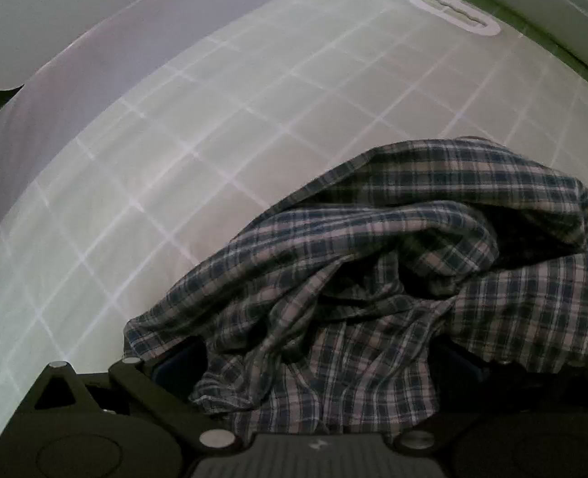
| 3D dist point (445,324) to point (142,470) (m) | 0.11 |
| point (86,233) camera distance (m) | 0.18 |
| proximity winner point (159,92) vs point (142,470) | point (142,470) |
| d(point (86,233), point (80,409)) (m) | 0.14 |
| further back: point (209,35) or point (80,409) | point (209,35) |
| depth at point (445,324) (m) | 0.12 |
